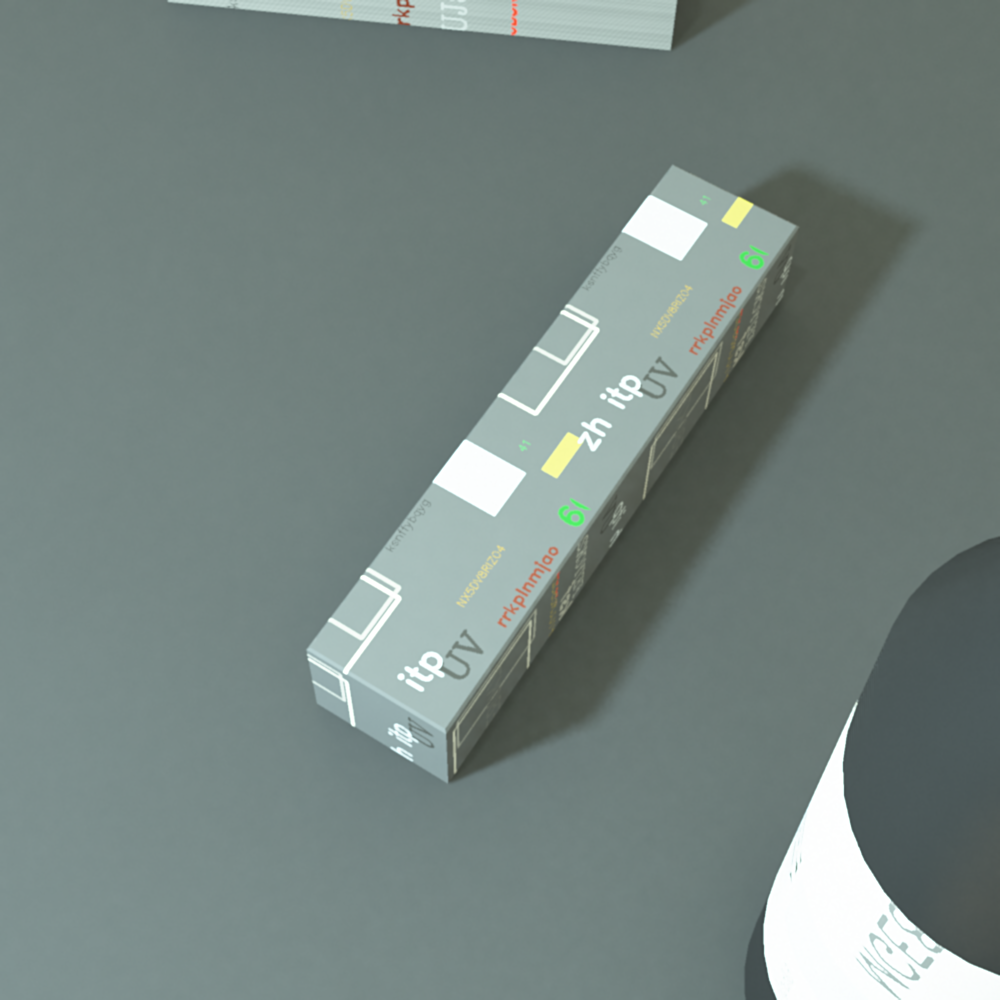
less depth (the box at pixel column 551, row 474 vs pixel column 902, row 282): the box at pixel column 551, row 474
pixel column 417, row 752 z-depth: 505 millimeters
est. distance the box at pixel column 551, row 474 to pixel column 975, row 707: 229 millimeters
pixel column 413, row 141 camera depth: 622 millimeters
